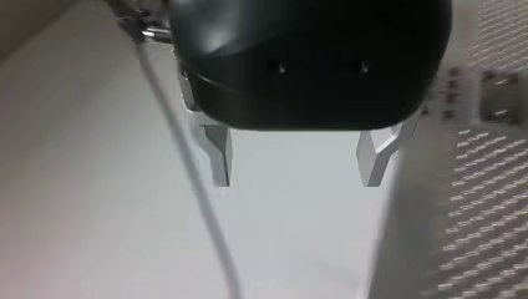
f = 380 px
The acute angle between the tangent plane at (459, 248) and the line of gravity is 89°.
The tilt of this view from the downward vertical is 44°.
